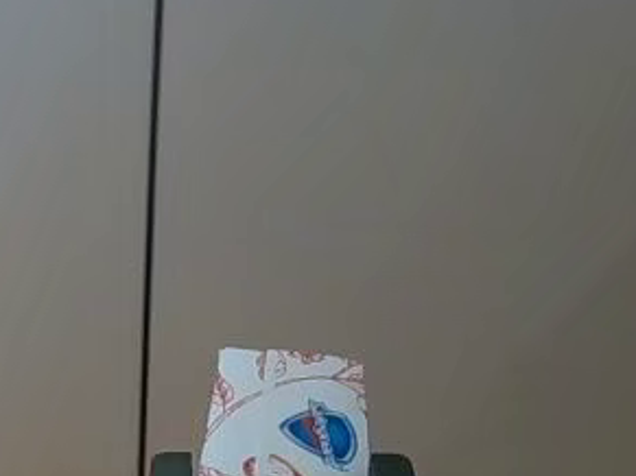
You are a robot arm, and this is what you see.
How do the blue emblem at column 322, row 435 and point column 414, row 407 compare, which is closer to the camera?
the blue emblem at column 322, row 435
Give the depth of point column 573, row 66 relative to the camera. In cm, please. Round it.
46 cm
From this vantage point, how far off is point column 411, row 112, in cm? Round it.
44 cm
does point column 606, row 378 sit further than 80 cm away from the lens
no
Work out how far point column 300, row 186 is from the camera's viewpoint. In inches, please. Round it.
17 in
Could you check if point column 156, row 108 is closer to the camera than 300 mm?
no
